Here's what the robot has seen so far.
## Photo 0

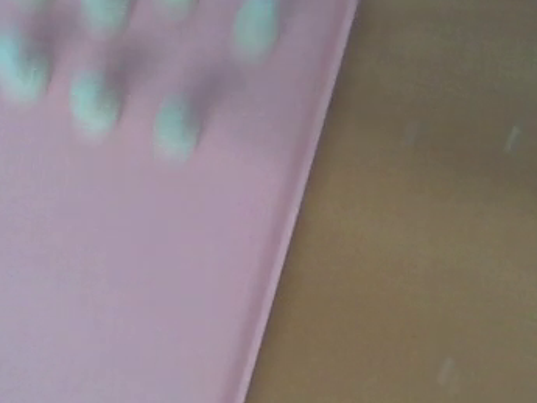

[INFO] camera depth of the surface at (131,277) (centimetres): 20.4
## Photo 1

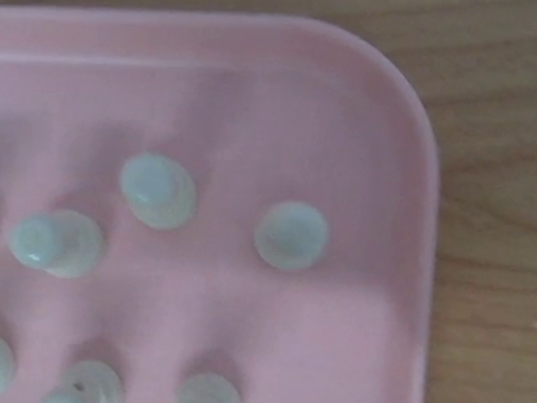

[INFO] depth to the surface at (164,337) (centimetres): 14.0
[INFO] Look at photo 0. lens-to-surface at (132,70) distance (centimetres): 21.2
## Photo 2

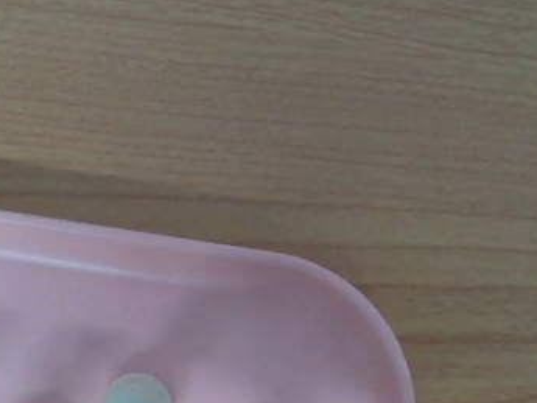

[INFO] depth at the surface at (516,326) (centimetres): 14.9
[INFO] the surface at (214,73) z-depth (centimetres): 15.8
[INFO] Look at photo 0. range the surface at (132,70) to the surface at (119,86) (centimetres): 0.7
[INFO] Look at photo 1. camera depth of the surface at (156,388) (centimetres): 13.9
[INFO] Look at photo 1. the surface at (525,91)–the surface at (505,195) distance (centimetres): 2.5
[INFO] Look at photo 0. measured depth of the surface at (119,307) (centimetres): 20.2
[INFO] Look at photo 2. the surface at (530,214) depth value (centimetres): 15.6
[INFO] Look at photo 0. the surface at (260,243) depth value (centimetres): 20.9
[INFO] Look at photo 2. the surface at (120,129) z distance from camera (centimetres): 15.2
